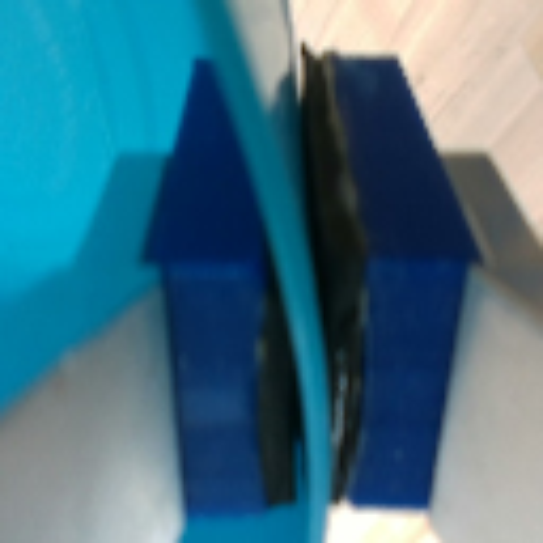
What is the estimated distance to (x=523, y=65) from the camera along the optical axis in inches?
13.69

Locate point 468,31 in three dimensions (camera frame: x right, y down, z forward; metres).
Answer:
(0.126, -0.114, 0.339)

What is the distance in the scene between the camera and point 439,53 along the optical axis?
1.128ft

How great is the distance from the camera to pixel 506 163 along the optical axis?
0.376m

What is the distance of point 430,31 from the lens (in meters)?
0.338

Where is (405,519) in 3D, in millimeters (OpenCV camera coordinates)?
(126, 178, 502)

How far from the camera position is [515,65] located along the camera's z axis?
34.8 centimetres

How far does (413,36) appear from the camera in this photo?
0.338 m

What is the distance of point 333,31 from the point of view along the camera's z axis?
33.5 centimetres

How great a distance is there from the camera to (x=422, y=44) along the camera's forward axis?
1.119 ft

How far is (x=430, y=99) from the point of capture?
355mm

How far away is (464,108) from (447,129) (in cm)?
1.5

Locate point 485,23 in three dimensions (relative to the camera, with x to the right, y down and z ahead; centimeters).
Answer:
(13.6, -11.8, 33.7)
